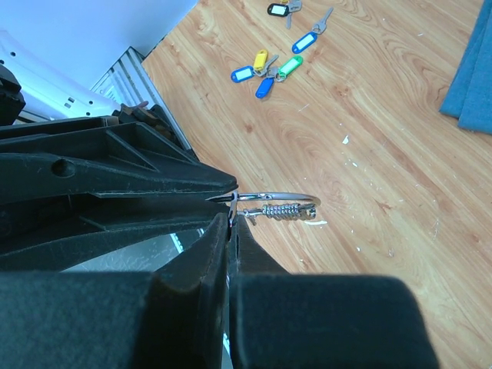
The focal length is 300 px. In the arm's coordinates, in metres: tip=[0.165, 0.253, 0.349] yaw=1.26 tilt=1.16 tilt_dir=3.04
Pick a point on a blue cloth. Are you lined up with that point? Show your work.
Blue cloth: pixel (453, 103)
Spot straight below the gripper: (335, 244)
Gap right in the image ≈ 0.171 m
Gap up in the image ≈ 0.183 m
Image right, in the arm's axes = (cos(yaw), sin(yaw)) = (cos(1.26), sin(1.26)) = (0.306, 0.952)
Image up, in the arm's axes = (-sin(yaw), cos(yaw)) = (-0.952, 0.306)
Move = gap right * image right + gap up * image up = 0.171 * (0.306, 0.952) + 0.183 * (-0.952, 0.306) = (-0.122, 0.219) m
Goal = tip + move = (0.165, 0.253) + (-0.122, 0.219) = (0.043, 0.472) m
Length of the move = sqrt((-0.122)^2 + 0.219^2) = 0.251 m
Lined up (within 0.02 m)? 0.251 >= 0.02, so no
